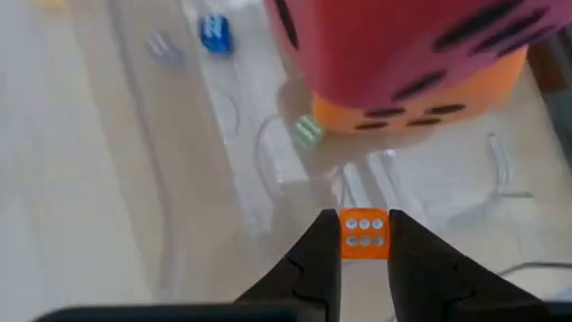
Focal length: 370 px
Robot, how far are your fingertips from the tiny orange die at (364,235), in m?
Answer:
Approximately 0.012 m.
